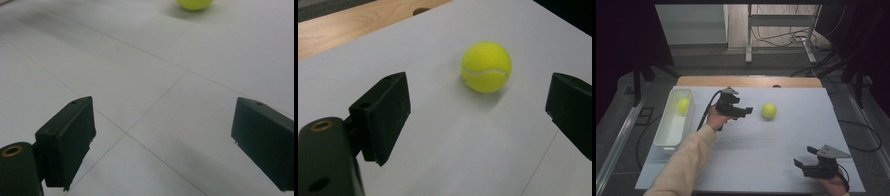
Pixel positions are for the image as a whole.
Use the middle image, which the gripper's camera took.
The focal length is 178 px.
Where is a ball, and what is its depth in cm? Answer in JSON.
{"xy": [486, 66], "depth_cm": 20.4}
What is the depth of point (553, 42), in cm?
36.1
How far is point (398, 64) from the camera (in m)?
0.251
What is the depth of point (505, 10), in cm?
39.5
